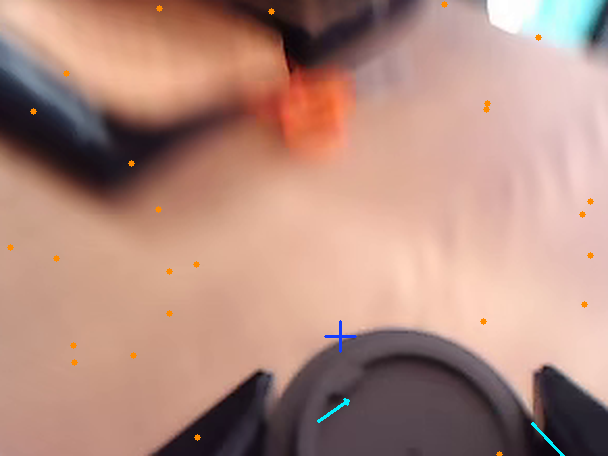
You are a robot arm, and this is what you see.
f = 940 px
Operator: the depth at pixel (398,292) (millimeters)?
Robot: Approximately 424 millimetres.
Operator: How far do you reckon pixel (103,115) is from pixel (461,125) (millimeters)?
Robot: Straight line: 200 millimetres.
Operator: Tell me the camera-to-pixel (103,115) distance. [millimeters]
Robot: About 476 millimetres from the camera.
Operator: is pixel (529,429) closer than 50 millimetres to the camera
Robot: No.
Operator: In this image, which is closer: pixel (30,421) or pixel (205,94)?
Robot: It looks like pixel (30,421) is nearer.
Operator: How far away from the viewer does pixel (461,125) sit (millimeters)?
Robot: Maybe 537 millimetres.
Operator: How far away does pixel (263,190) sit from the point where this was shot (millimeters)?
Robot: The camera is 475 millimetres from pixel (263,190).
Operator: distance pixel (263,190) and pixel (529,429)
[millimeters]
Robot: About 364 millimetres apart.
